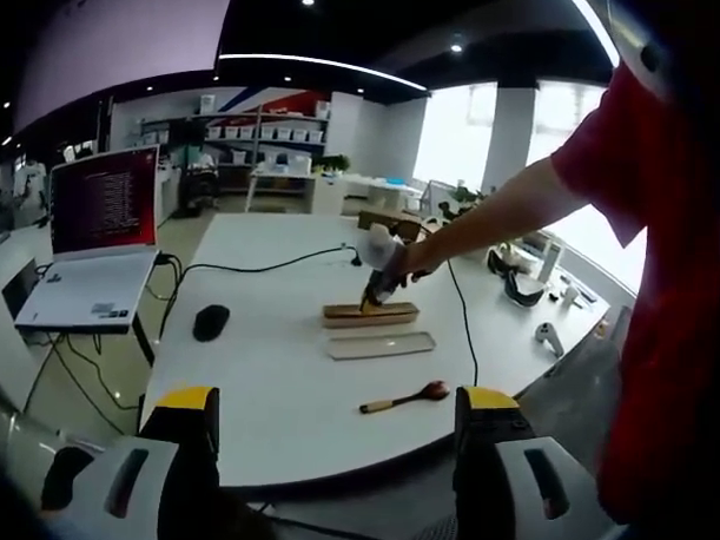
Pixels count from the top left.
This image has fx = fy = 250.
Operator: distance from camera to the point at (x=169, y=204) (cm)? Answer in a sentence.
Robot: The point at (x=169, y=204) sits 319.5cm from the camera.
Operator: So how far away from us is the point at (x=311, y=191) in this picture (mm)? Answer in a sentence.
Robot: The depth of the point at (x=311, y=191) is 3309mm.
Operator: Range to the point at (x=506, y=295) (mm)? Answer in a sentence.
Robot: The point at (x=506, y=295) has a depth from the camera of 837mm.
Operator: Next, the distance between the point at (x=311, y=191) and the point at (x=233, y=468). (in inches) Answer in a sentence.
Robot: The estimated distance from the point at (x=233, y=468) to the point at (x=311, y=191) is 134.4in.
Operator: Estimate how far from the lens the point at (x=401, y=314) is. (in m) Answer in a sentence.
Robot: In camera coordinates, the point at (x=401, y=314) has a depth of 0.583m.
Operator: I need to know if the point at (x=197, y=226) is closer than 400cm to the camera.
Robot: Yep
